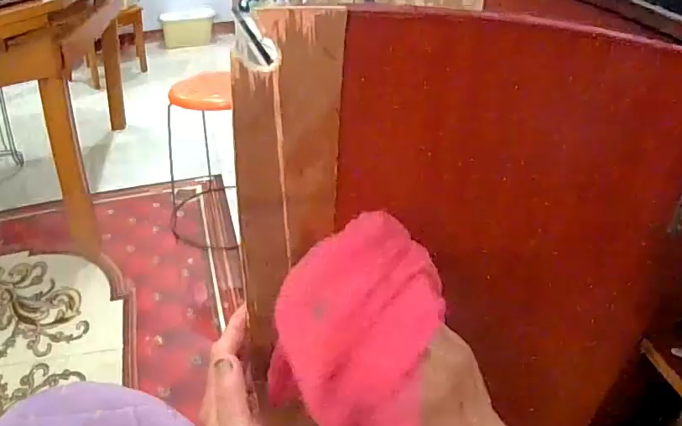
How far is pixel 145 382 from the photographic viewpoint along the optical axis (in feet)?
3.22

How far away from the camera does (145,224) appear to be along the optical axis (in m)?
1.40

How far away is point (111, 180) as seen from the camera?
5.400ft

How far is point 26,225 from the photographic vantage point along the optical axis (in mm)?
1340

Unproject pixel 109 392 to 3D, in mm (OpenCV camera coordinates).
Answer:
(-246, 183, 478)

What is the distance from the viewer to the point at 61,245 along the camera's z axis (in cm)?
129.2

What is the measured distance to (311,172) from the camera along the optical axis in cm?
29.5

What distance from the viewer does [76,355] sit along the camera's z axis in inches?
39.64

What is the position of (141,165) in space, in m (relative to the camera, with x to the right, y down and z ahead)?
(-0.733, -0.187, 1.800)

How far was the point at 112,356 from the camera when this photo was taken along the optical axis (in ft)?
3.37

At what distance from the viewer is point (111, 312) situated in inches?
44.37
